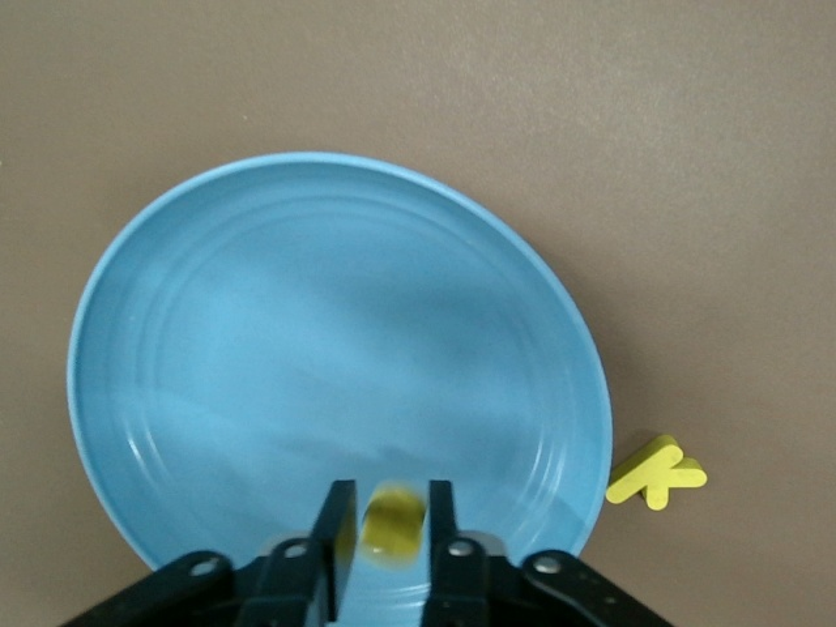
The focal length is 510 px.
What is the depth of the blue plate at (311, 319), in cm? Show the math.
Physical size ≈ 18.6 cm
Opposite edges: (69, 362), (596, 352)
Apparent size = √((596 − 69)² + (362 − 352)²) = 527 px
Distance from the camera = focal length × physical size ÷ apparent size = 510 × 18.6 ÷ 527 = 18.0 cm
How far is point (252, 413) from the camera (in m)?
0.207
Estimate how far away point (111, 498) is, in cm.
20.0
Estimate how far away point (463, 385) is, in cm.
19.2
